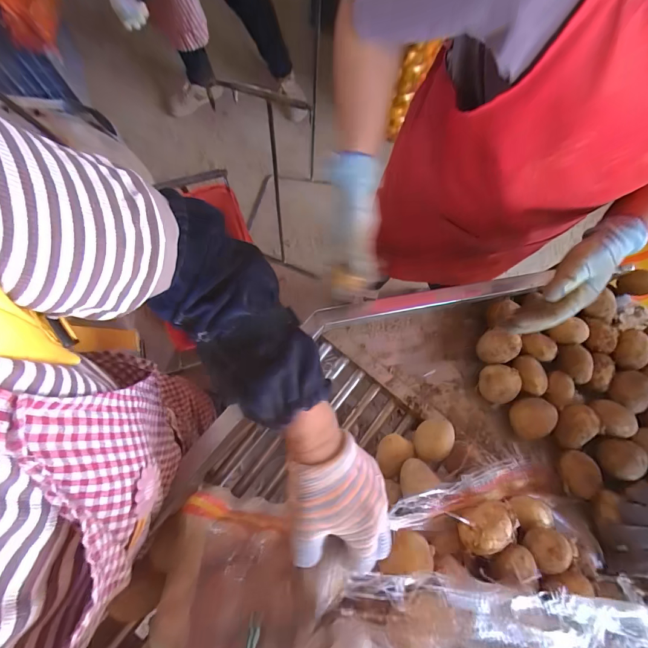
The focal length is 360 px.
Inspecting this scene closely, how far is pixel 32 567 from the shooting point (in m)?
0.199

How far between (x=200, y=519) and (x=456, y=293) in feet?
1.534

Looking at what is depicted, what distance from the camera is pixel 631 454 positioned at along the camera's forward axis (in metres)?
0.520

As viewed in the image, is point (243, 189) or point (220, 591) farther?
point (243, 189)

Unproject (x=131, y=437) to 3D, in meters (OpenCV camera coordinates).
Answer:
(-0.145, 0.086, 0.270)

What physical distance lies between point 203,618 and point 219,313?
0.942 ft

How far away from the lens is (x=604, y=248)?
1.380 feet

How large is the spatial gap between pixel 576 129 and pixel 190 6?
1.270 meters

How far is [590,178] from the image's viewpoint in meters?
0.392

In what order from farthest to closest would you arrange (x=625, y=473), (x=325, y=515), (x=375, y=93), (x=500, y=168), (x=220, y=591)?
1. (x=375, y=93)
2. (x=625, y=473)
3. (x=500, y=168)
4. (x=220, y=591)
5. (x=325, y=515)

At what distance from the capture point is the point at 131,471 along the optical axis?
10.28 inches

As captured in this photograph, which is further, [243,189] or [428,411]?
[243,189]

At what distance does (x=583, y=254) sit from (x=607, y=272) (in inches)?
1.38

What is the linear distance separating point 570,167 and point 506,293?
0.231 meters

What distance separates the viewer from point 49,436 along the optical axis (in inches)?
8.14

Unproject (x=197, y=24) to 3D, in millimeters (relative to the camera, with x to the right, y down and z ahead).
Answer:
(-406, -964, 1150)

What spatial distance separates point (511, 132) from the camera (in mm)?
375

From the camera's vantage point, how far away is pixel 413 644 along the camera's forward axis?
0.289 metres

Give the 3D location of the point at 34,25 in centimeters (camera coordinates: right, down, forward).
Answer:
(-101.6, -104.8, 125.5)

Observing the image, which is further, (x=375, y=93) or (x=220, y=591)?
(x=375, y=93)

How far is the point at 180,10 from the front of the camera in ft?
3.634

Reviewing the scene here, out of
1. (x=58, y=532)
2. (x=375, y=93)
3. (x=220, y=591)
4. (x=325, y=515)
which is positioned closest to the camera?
(x=58, y=532)

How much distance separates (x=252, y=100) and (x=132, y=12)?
414mm
